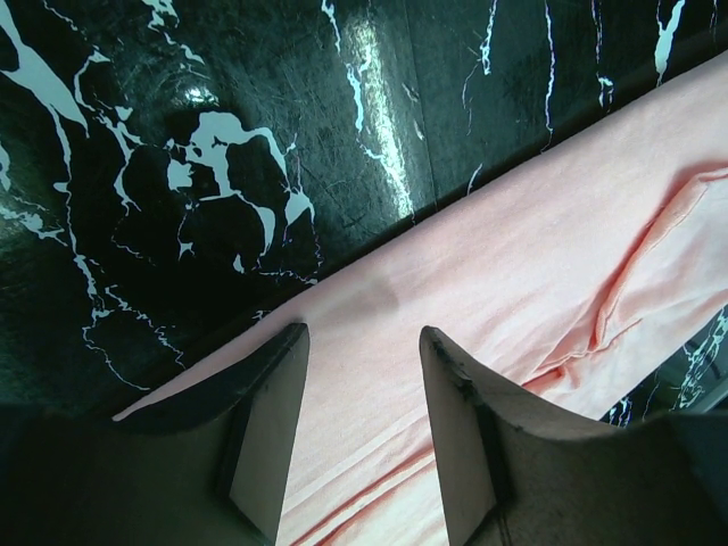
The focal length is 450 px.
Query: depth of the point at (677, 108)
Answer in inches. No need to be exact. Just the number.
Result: 8
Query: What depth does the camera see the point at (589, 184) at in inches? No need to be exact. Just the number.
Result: 7
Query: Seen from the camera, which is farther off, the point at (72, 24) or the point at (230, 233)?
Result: point at (230, 233)
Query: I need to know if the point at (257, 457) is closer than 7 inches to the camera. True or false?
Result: True.
